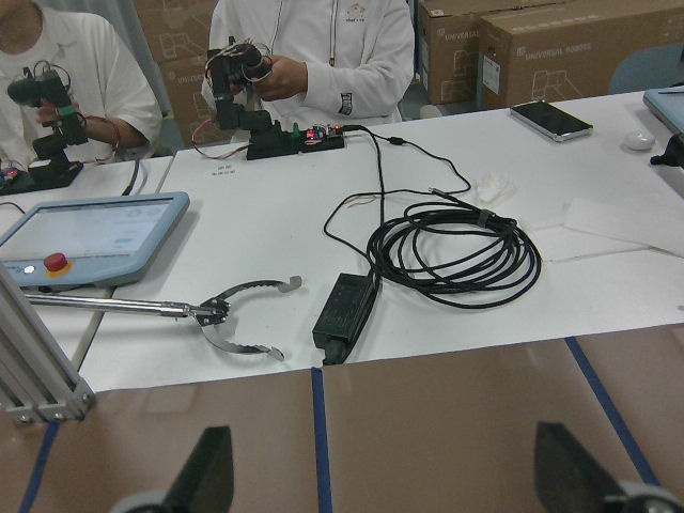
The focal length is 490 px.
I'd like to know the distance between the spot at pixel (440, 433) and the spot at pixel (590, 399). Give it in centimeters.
12.9 centimeters
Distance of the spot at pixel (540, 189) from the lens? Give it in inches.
31.3 inches
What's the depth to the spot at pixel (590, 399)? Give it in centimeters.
41.0 centimeters
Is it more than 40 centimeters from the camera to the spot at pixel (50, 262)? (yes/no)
yes
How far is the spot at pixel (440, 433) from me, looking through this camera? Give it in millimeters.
402 millimeters
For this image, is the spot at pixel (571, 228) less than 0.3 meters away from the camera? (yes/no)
no
